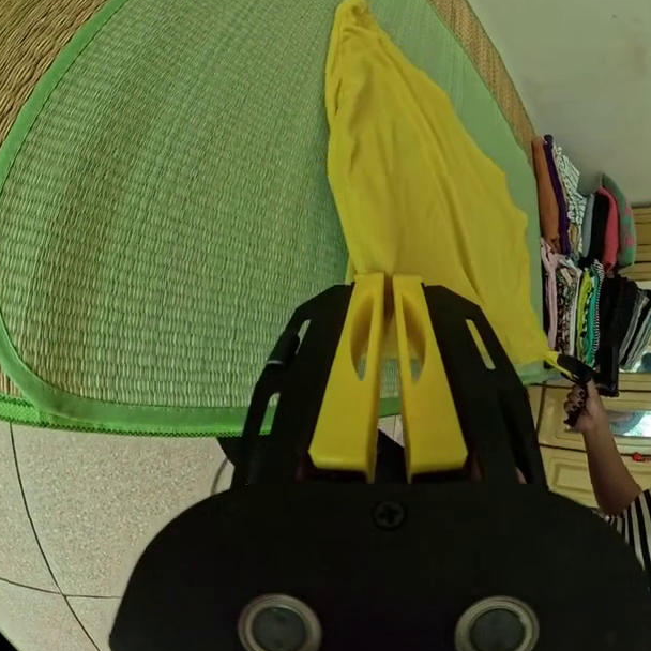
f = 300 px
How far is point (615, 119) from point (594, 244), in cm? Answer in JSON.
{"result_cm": 96.0}

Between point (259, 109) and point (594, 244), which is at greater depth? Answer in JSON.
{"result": "point (594, 244)"}

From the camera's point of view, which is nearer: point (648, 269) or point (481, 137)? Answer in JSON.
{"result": "point (481, 137)"}

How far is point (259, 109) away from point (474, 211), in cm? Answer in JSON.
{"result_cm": 61.4}

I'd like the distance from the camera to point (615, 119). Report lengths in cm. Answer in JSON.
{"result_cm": 101.7}

